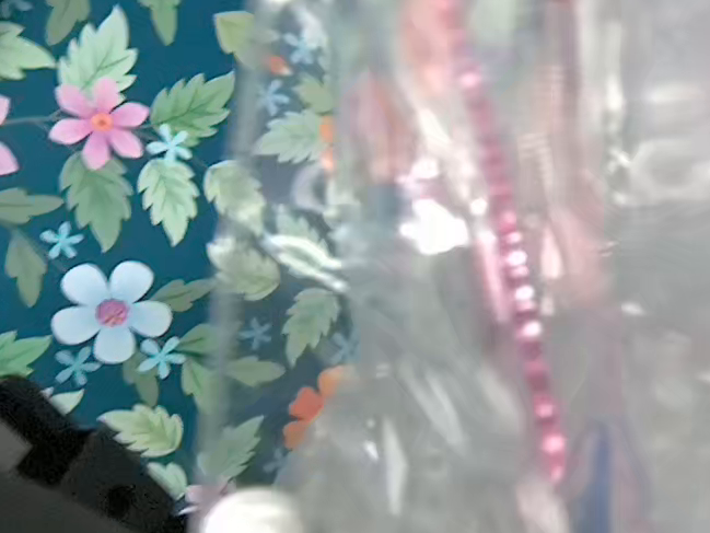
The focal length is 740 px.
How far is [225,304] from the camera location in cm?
73.2

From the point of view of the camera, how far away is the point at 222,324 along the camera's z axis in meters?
0.75

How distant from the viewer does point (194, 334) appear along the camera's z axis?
0.78m

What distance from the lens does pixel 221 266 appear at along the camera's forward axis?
0.73 meters

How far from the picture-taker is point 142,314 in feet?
2.48

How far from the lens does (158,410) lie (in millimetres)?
781
